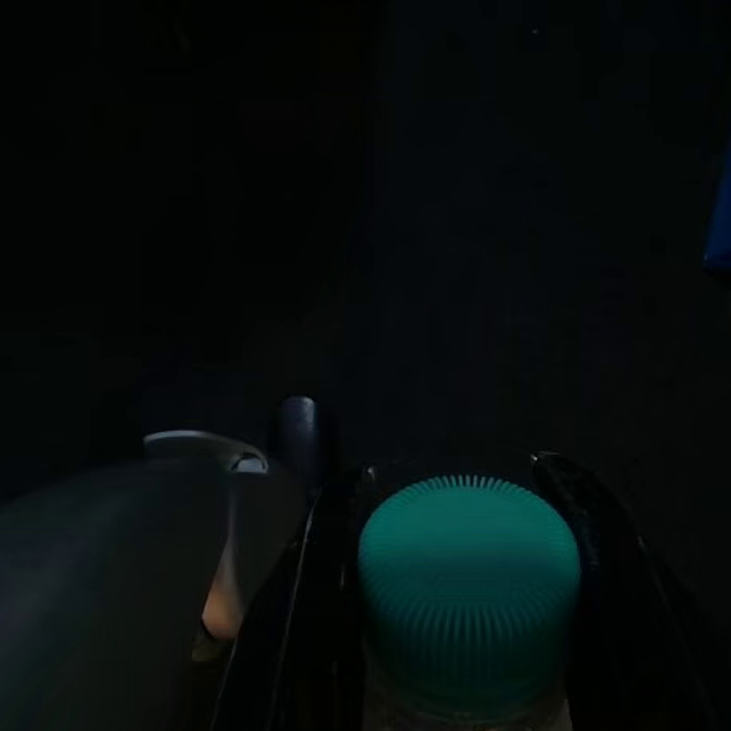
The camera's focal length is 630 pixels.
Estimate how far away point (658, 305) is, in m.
0.615
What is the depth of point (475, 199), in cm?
61.3
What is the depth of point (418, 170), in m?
0.610
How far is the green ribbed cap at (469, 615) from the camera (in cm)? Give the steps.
Actual size ≈ 2.9 cm
Opposite edges: (469, 477), (469, 717)
Apparent size = 717 - 477 = 240 px
Distance from the camera = focal length · actual size / apparent size = 630 · 2.9 / 240 = 7.6 cm
